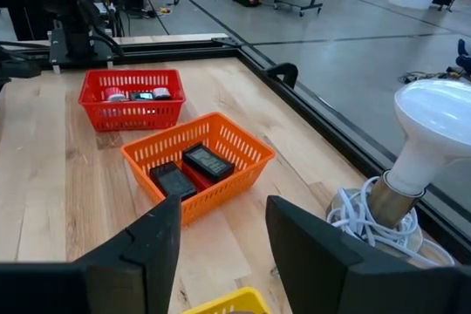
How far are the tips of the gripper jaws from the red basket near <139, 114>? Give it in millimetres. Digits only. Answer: 344
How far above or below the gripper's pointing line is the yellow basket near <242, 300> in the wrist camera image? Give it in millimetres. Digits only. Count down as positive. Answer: 120
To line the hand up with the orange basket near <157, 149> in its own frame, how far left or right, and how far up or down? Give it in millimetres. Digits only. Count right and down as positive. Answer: -63, 61
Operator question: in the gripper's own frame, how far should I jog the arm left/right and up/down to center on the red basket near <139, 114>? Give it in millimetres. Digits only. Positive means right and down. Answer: -98, 33
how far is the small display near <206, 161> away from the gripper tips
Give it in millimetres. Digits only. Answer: 251
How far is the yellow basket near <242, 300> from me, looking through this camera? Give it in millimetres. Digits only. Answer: 214
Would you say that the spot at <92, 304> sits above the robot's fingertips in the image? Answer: no
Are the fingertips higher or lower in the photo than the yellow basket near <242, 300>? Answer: higher
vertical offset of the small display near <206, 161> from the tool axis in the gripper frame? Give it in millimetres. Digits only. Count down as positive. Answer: 75
